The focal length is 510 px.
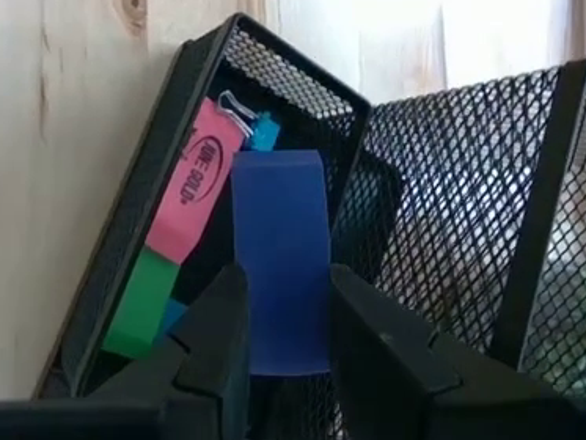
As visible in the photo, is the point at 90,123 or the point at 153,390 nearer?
the point at 153,390

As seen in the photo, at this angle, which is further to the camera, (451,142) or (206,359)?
(451,142)

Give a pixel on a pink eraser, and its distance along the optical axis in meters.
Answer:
(192, 179), 0.155 meters

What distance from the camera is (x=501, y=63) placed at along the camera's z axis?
0.261 metres

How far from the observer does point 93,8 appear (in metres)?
0.144

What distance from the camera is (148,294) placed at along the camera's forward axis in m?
0.149

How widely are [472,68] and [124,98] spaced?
17.0cm

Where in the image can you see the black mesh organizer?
[283,58]

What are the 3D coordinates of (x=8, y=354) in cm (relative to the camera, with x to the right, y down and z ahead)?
(-7.9, 3.7, 13.6)

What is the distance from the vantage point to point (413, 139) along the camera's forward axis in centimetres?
14.1

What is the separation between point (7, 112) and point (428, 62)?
17.3cm

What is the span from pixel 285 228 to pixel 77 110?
81 mm

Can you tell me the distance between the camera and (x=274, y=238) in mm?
100

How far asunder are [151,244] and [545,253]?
10.0 centimetres

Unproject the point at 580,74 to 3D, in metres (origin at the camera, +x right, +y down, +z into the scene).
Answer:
(0.059, -0.030, 0.109)

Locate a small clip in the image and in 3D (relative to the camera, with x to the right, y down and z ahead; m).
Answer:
(244, 115), at (-0.016, -0.035, 0.169)

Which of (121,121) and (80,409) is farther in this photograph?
(121,121)

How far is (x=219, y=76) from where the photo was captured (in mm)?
165

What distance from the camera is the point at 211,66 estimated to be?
12.7cm

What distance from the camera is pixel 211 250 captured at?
0.170 metres
